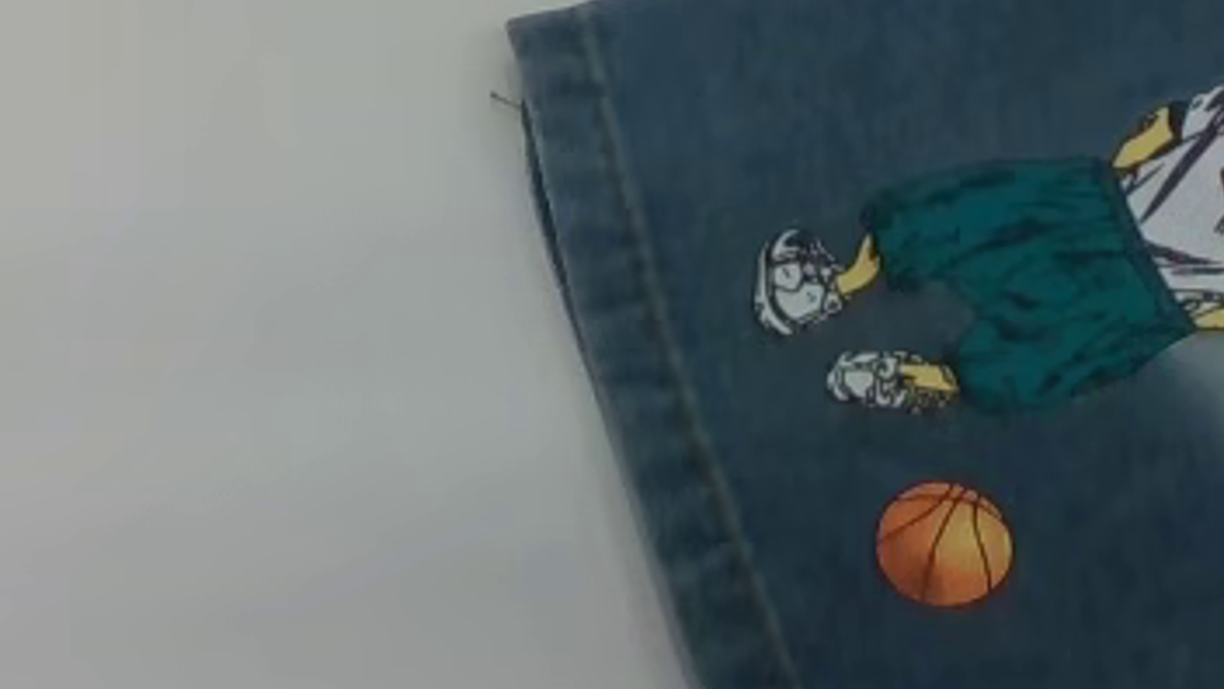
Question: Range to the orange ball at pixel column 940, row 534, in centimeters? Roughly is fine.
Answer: 42cm

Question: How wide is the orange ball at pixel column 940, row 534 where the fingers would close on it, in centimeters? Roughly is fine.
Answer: 3cm

